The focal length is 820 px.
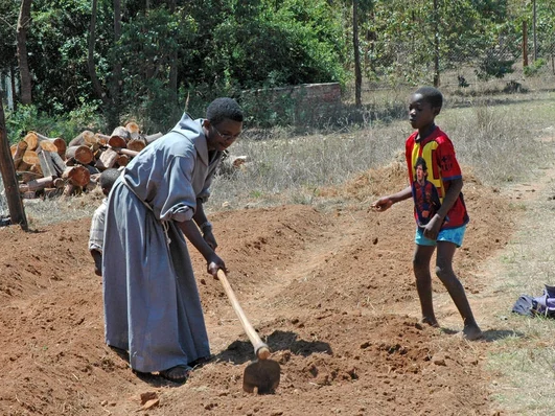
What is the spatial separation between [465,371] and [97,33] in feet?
55.0

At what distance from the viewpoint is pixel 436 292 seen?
6.51 m

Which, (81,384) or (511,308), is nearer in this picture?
(81,384)

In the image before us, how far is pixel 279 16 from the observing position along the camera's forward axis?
67.4 ft

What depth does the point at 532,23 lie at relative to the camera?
33462 mm

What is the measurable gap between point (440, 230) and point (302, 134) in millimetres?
11728

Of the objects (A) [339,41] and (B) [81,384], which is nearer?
(B) [81,384]

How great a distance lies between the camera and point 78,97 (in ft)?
64.3

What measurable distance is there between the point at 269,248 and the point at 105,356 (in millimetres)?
3483

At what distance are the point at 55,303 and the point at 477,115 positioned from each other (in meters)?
9.78

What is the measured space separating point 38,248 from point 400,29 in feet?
62.3

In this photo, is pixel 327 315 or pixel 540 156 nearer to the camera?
pixel 327 315

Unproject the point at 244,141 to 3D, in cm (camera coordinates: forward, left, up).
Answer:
(1466, 60, 118)

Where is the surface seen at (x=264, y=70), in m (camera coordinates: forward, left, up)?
(19.98, 0.30, 3.34)

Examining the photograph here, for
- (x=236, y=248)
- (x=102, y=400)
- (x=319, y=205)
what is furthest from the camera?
(x=319, y=205)

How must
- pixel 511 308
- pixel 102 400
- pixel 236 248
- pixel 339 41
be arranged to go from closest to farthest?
pixel 102 400 < pixel 511 308 < pixel 236 248 < pixel 339 41

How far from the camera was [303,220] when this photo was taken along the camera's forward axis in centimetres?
960

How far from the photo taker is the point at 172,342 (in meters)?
4.81

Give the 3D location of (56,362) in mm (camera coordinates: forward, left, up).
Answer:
(5040, 1349, -943)

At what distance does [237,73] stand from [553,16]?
671 inches

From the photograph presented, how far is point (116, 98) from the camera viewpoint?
18.5 meters

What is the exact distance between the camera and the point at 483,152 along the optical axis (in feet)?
40.7

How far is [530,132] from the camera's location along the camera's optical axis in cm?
1512
